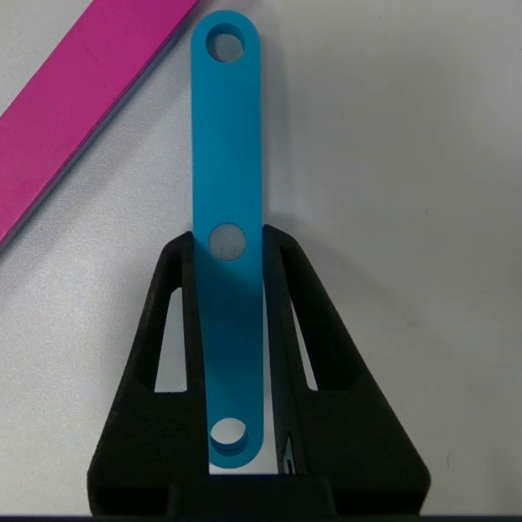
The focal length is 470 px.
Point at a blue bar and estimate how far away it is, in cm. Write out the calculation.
Position in the image: (227, 181)
Endpoints: (194, 239), (262, 238)
Size in pixels = sqrt((262 - 194)**2 + (239 - 238)**2) = 68 px
True size ~ 1.8 cm
Depth = focal length * true size / size in pixels = 470 * 1.8 / 68 = 12.4 cm
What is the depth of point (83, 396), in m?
0.143
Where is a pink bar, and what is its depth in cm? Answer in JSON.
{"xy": [42, 151], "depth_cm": 12.1}
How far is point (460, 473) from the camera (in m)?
0.146
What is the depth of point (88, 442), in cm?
14.4
